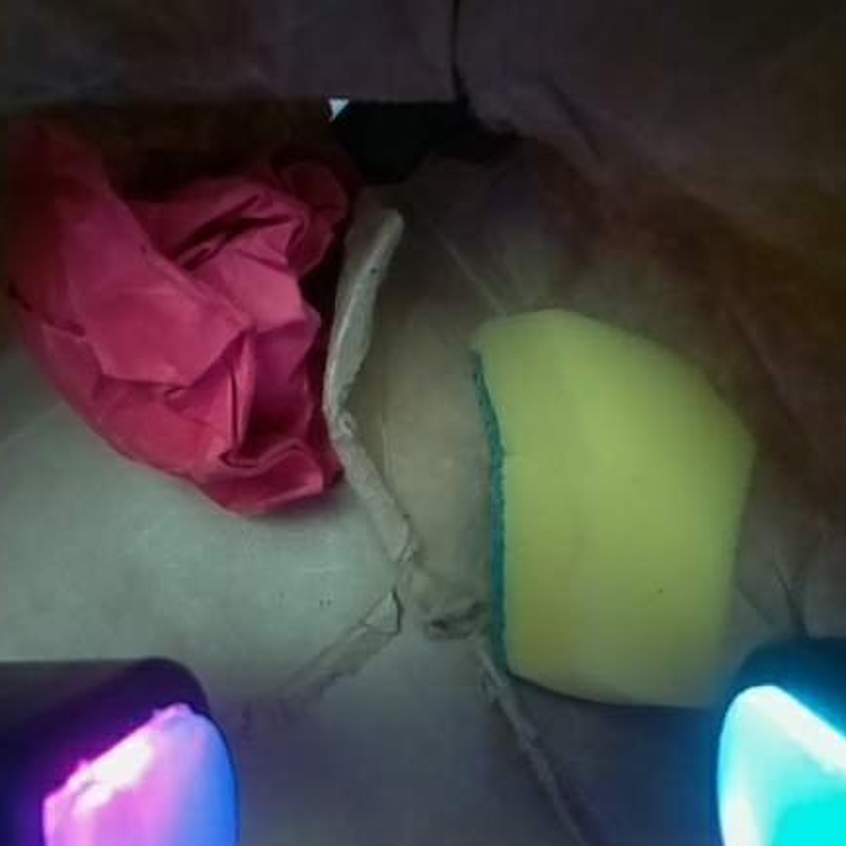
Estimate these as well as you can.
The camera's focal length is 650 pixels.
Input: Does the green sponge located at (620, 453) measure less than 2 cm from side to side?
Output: no
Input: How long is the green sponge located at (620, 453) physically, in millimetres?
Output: It measures roughly 57 mm.
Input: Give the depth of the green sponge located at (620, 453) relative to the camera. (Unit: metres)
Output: That's 0.095 m.
